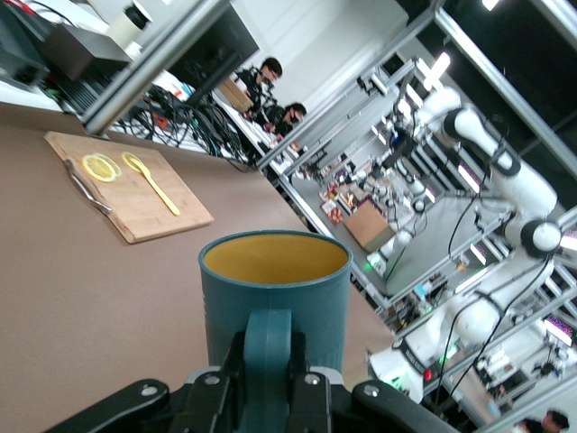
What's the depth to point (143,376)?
Approximately 43 cm
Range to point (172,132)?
Approximately 109 cm
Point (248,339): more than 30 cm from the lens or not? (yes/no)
No
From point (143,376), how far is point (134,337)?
Approximately 5 cm
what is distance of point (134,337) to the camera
Approximately 46 cm
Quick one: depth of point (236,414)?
Approximately 13 cm
